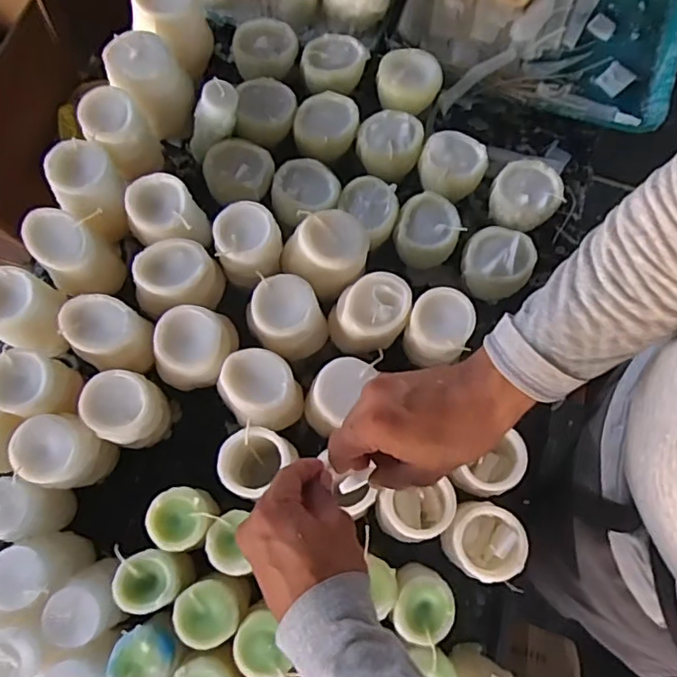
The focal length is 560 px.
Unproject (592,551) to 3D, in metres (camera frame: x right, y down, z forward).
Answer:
(0.209, 0.175, 0.465)

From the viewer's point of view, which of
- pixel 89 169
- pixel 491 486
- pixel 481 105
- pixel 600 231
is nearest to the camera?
pixel 600 231

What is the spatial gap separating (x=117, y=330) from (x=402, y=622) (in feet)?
1.15

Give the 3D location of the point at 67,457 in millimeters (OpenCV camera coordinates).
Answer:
(-232, 102, 484)

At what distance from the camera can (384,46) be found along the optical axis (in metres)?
0.69

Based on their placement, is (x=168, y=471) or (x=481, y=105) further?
(x=481, y=105)

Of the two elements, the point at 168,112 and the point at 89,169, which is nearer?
the point at 89,169

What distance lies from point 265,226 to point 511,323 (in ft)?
0.86

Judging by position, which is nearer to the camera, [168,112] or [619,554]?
[619,554]

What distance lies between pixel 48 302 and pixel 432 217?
38.4cm

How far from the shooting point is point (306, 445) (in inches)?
22.81

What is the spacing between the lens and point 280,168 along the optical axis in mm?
604

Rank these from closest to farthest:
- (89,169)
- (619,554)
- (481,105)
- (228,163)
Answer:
(619,554) < (89,169) < (228,163) < (481,105)

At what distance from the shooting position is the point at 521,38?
687 mm

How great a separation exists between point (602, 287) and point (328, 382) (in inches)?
9.56

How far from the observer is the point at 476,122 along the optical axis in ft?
2.25

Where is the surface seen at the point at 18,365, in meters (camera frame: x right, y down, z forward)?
(-0.282, 0.023, 0.498)

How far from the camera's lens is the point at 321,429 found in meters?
0.56

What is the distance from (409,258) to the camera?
606 mm

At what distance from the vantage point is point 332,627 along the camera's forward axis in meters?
0.34

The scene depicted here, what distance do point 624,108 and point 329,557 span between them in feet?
2.07

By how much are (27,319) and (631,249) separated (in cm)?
49.8

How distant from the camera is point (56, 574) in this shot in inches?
18.41
